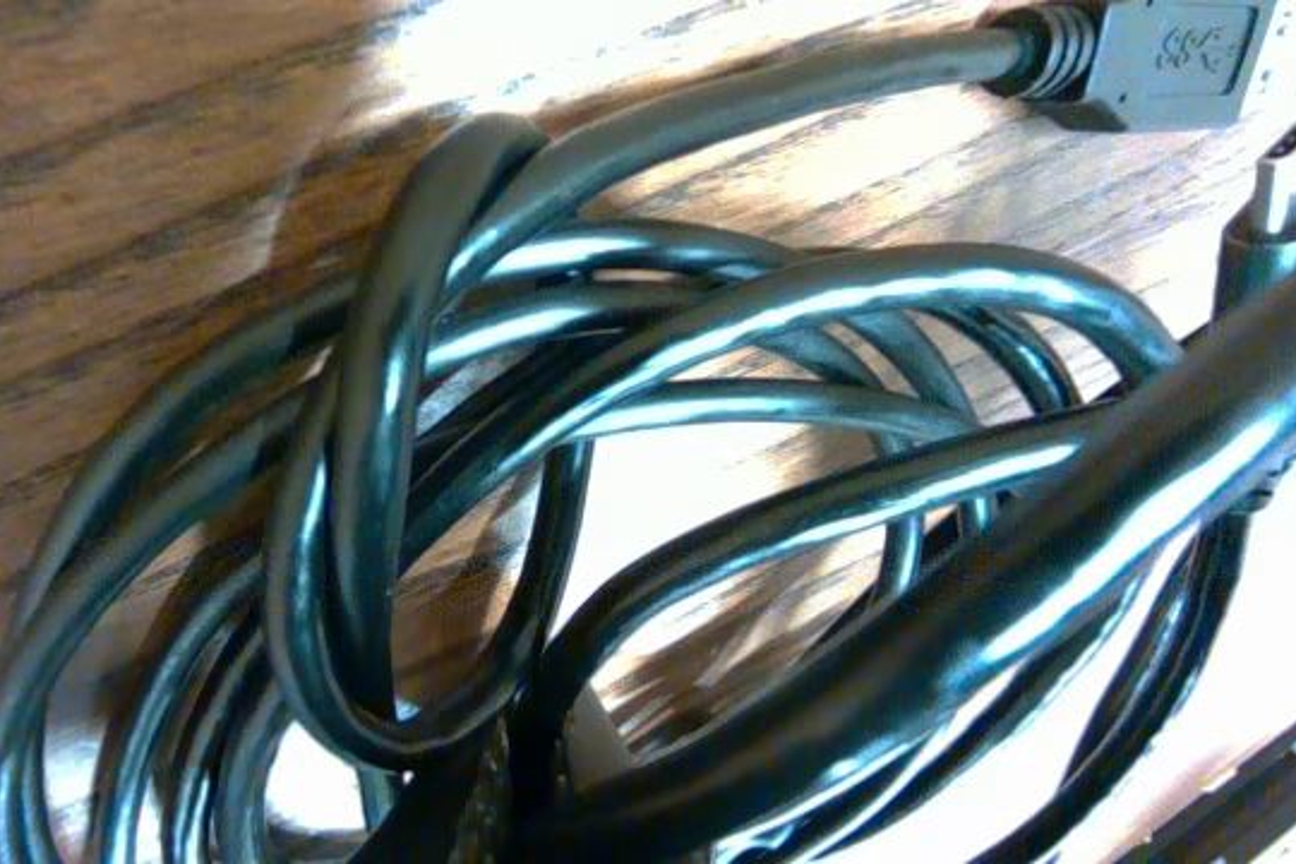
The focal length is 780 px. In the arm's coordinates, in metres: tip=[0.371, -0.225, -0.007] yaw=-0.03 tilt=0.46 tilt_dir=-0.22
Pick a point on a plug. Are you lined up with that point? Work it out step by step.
Plug: pixel (1141, 63)
Where the gripper would land: (517, 688)
Offset right in the image ~ 0.069 m
Offset up in the image ~ 0.070 m
Image right, in the arm's axes = (cos(yaw), sin(yaw)) = (cos(-0.03), sin(-0.03)) = (1.000, -0.030)
Image up, in the arm's axes = (-sin(yaw), cos(yaw)) = (0.030, 1.000)
Move = offset right * image right + offset up * image up = 0.069 * (1.000, -0.030) + 0.070 * (0.030, 1.000) = (0.071, 0.068) m
Target = tip + move = (0.371, -0.225) + (0.071, 0.068) = (0.442, -0.157) m
Length of the move = sqrt(0.071**2 + 0.068**2) = 0.098 m
Lined up (within 0.02 m)? 0.098 >= 0.02, so no
